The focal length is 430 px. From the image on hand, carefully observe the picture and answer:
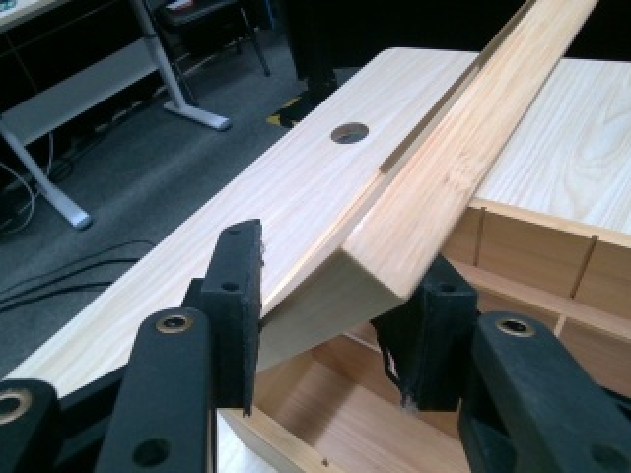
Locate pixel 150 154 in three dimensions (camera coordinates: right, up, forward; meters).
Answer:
(-0.757, 0.376, 1.911)

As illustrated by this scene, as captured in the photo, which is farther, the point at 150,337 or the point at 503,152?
the point at 503,152

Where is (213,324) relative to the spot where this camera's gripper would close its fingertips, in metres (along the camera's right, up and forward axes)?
(-0.019, -0.008, -0.038)

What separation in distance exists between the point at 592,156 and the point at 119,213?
1574 mm

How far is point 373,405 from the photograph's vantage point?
30.8 cm

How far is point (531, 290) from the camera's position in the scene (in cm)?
34.2

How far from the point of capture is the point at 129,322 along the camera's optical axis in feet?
1.326

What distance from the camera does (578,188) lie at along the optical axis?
0.426m

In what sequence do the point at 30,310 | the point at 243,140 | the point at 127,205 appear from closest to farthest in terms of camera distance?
the point at 30,310, the point at 127,205, the point at 243,140

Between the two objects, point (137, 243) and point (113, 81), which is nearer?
point (137, 243)

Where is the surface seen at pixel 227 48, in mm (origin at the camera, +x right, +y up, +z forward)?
(-567, 1213, 2716)

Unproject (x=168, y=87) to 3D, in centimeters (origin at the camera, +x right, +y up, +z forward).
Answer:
(-73.2, 74.1, 207.6)

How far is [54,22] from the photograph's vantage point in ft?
5.375

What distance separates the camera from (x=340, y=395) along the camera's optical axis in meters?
0.316

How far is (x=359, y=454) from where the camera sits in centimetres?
28.7

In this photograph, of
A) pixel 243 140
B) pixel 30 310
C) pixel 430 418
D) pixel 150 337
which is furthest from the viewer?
pixel 243 140

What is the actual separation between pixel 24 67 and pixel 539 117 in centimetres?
186.6

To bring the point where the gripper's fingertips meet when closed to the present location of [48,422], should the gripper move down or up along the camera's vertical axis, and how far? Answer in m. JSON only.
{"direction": "down", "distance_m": 0.017}

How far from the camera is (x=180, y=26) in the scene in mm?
1932

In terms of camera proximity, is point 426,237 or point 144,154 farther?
point 144,154

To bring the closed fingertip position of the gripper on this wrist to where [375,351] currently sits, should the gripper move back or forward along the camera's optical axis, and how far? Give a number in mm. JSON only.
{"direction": "forward", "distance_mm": 162}

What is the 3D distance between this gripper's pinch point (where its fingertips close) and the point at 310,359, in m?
0.232

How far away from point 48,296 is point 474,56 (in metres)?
1.411

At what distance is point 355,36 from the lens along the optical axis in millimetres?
1539

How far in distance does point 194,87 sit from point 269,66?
1.444 feet

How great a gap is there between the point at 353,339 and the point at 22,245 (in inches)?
69.31

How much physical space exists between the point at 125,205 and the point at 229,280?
1.749 m
